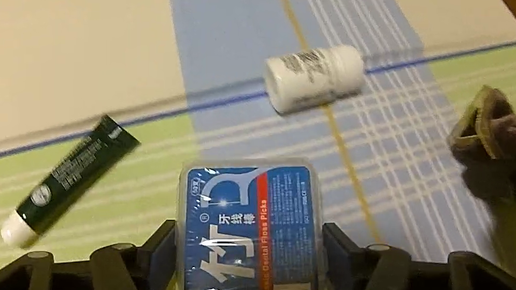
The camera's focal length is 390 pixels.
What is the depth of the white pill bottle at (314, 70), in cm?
19.5
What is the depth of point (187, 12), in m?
0.226
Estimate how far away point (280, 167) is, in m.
0.146
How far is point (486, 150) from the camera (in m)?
0.163
